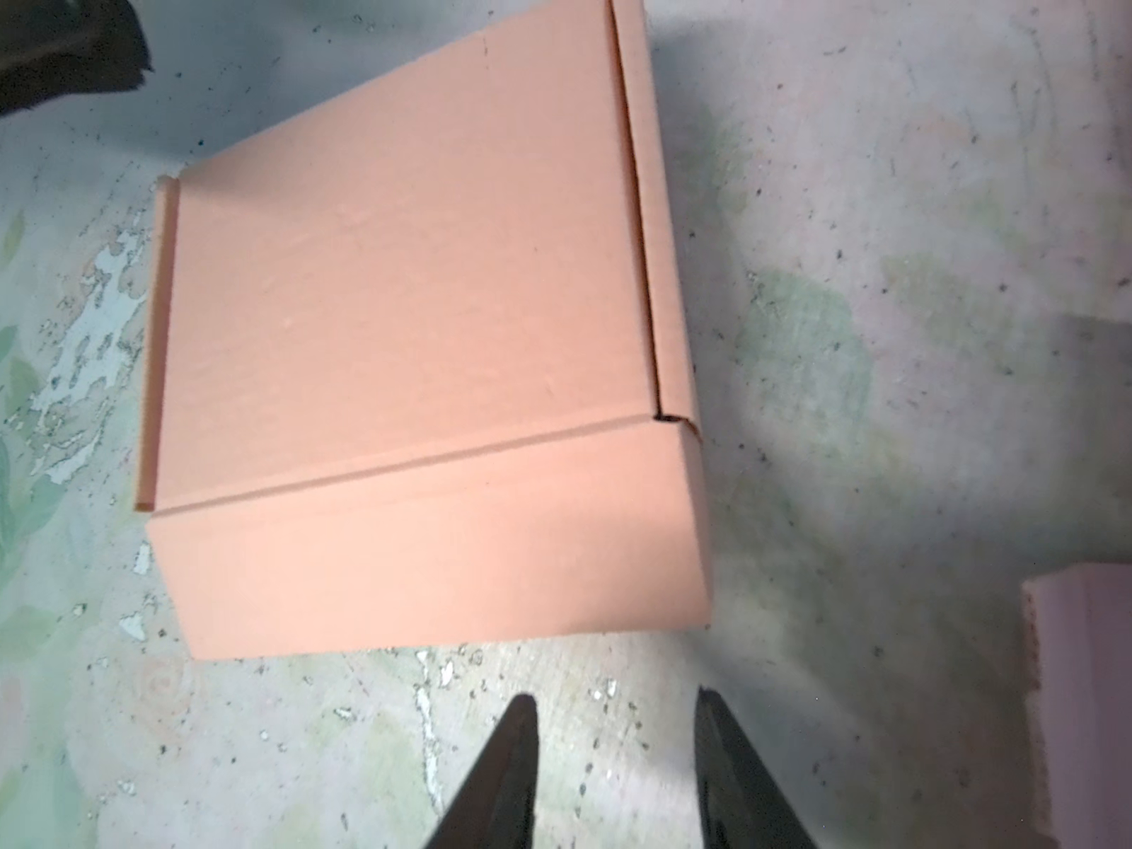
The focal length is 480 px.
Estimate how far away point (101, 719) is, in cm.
19.0
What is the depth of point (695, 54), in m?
0.15
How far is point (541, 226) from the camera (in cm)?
10.6
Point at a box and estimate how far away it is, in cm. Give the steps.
Position in the image: (420, 443)
Endpoints: (392, 73), (430, 643)
Span in pixels = sqrt((430 - 392)^2 + (643 - 73)^2) = 571 px
Physical span: about 13.7 cm
Distance = focal length * physical span / span in pixels = 480 * 13.7 / 571 = 11.5 cm
